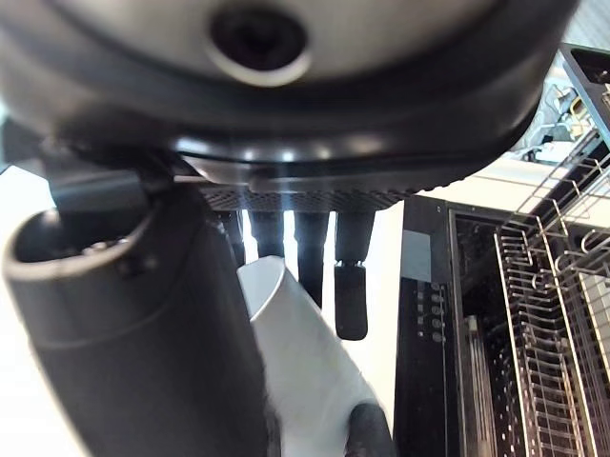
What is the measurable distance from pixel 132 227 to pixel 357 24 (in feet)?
0.161

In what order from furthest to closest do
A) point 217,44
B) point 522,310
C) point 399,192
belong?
point 522,310 → point 399,192 → point 217,44

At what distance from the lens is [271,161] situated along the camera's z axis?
0.191ft

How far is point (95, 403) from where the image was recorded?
0.052m

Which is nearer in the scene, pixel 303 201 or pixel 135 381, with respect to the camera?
pixel 135 381

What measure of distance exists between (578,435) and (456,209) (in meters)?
0.404

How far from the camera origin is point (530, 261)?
543 millimetres

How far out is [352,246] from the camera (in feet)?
0.442

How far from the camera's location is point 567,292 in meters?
0.511

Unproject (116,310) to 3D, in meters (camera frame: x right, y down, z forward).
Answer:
(-0.031, 0.012, 0.047)

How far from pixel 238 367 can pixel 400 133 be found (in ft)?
0.197

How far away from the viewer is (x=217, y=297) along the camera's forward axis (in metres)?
0.060

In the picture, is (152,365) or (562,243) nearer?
(152,365)

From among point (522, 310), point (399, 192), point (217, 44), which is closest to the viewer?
point (217, 44)

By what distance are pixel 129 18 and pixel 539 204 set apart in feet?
2.470

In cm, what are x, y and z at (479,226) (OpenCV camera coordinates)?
(35.6, -2.7, 58.0)

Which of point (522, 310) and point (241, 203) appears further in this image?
point (522, 310)

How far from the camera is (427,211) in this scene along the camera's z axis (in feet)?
1.844

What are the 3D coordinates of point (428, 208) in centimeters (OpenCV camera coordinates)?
(24.6, -6.0, 56.5)

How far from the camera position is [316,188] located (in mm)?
63

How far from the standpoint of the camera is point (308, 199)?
81 millimetres

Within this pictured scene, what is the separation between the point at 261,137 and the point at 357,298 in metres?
0.106
